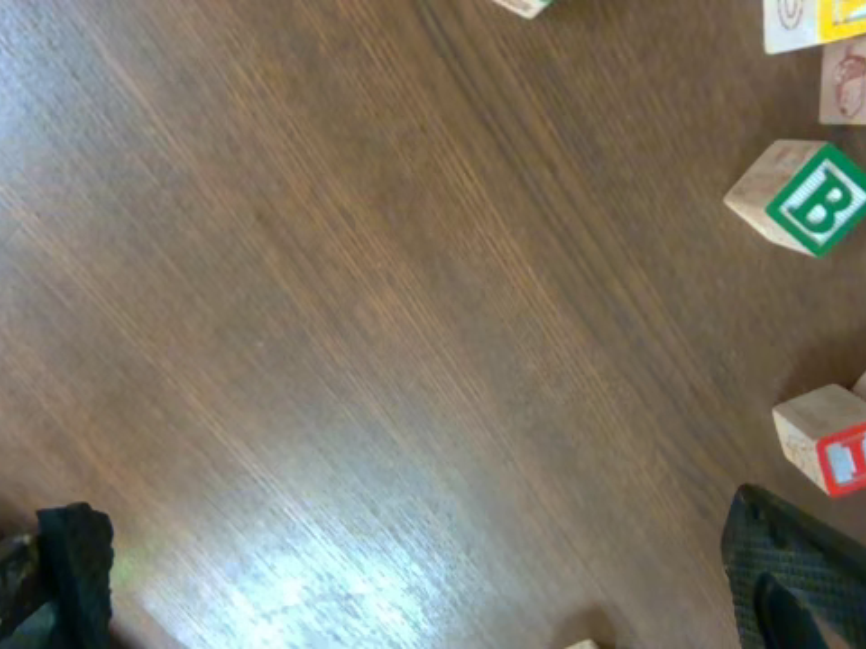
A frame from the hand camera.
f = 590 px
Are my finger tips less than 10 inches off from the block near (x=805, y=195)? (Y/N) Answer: Y
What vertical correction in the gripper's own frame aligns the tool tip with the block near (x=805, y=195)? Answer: up by 0.9 inches
